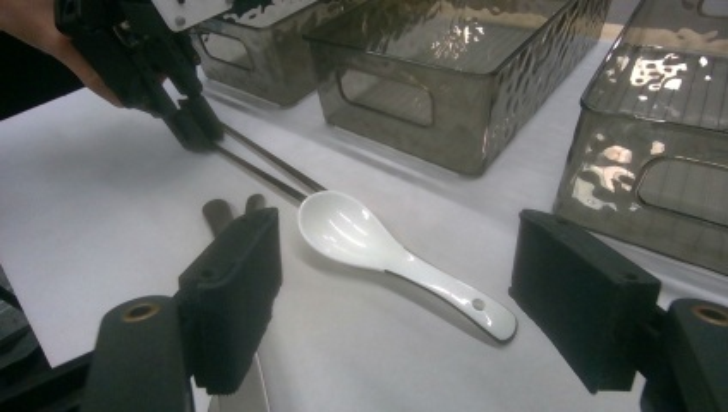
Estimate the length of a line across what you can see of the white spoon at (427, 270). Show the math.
Physical size ~ 12.8 cm
Endpoints: (301, 208), (510, 312)
Apparent size = sqrt((510 - 301)**2 + (312 - 208)**2) = 233 px
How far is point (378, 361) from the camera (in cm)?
17.8
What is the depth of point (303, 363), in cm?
18.2
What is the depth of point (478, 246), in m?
0.218
